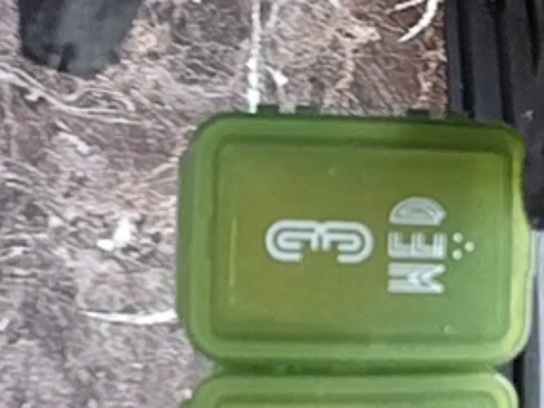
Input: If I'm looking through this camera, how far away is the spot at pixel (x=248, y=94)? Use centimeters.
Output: That's 32.6 centimeters.
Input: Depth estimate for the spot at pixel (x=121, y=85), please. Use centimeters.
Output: 30.6 centimeters, roughly.
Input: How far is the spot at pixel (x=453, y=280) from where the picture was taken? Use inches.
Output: Maybe 2.8 inches.
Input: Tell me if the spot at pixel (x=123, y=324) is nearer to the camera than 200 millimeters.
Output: No.
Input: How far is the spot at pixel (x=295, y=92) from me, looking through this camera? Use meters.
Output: Looks like 0.336 meters.
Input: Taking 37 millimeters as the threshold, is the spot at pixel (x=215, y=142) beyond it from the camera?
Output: Yes.
